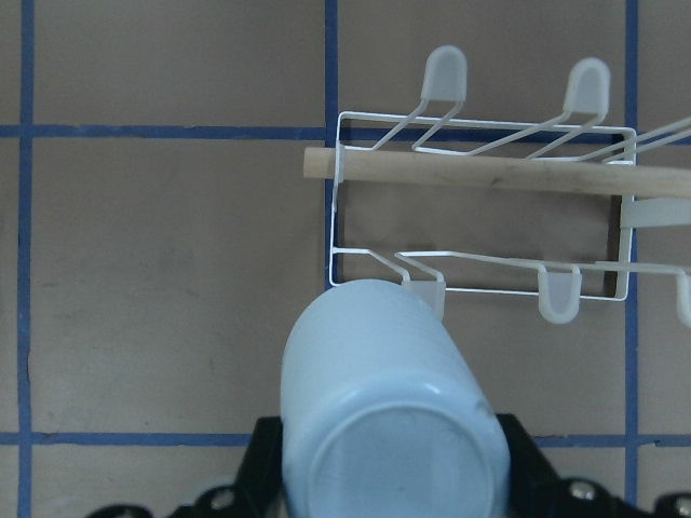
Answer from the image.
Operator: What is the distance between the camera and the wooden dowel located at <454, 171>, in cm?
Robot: It's roughly 21.9 cm from the lens.
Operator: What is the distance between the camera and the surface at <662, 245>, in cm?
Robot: It's roughly 39.5 cm from the lens.
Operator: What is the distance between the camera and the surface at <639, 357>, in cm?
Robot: It's roughly 39.5 cm from the lens.
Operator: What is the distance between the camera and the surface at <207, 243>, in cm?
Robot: It's roughly 39.1 cm from the lens.
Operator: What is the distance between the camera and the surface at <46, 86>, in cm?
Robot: It's roughly 38.8 cm from the lens.
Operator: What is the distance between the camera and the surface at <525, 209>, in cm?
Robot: It's roughly 39.3 cm from the lens.
